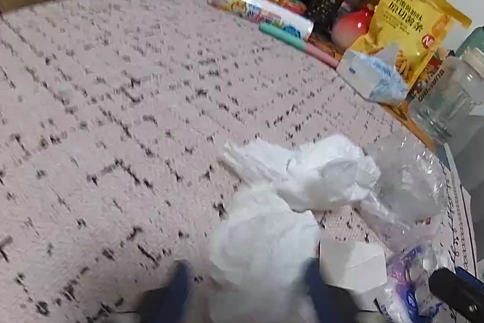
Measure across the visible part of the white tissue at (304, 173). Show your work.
Real size ≈ 9.0 cm
Opposite edges: (240, 177), (378, 169)
Size in pixels = √((378 − 240)² + (177 − 169)²) = 138 px
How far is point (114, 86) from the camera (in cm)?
20.0
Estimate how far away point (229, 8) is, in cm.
44.2
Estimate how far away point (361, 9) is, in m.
0.552
